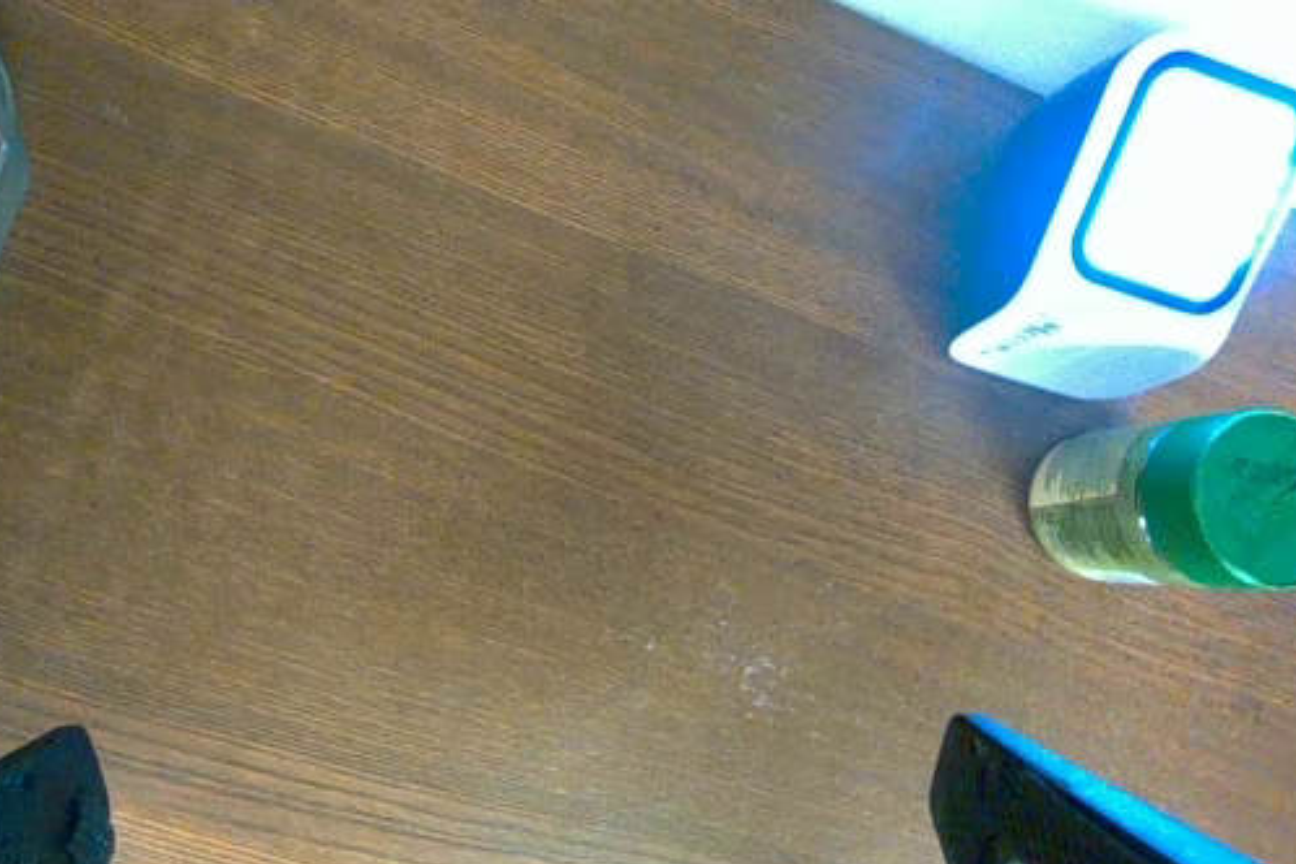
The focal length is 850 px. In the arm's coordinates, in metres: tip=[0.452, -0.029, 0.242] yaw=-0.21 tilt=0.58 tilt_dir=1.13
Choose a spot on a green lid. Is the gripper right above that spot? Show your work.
Green lid: pixel (1242, 490)
Going straight down, the gripper lands at: (431, 619)
Gap right in the picture ~ 0.285 m
Gap up in the picture ~ 0.049 m
Picture right, in the arm's axes = (cos(yaw), sin(yaw)) = (cos(-0.21), sin(-0.21)) = (0.978, -0.208)
Picture up, in the arm's axes = (-sin(yaw), cos(yaw)) = (0.208, 0.978)
Move = gap right * picture right + gap up * picture up = 0.285 * (0.978, -0.208) + 0.049 * (0.208, 0.978) = (0.289, -0.011) m
New position = tip + move = (0.452, -0.029) + (0.289, -0.011) = (0.741, -0.040) m
Distance to move = sqrt(0.289**2 + (-0.011)**2) = 0.289 m
Lined up (within 0.02 m)? 0.289 >= 0.02, so no
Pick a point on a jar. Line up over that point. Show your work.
Jar: pixel (1190, 503)
Going straight down, the gripper lands at: (431, 619)
Gap right in the picture ~ 0.266 m
Gap up in the picture ~ 0.044 m
Picture right, in the arm's axes = (cos(yaw), sin(yaw)) = (cos(-0.21), sin(-0.21)) = (0.978, -0.208)
Picture up, in the arm's axes = (-sin(yaw), cos(yaw)) = (0.208, 0.978)
Move = gap right * picture right + gap up * picture up = 0.266 * (0.978, -0.208) + 0.044 * (0.208, 0.978) = (0.269, -0.012) m
New position = tip + move = (0.452, -0.029) + (0.269, -0.012) = (0.721, -0.041) m
Distance to move = sqrt(0.269**2 + (-0.012)**2) = 0.269 m
Lined up already (within 0.02 m)? 0.269 >= 0.02, so no
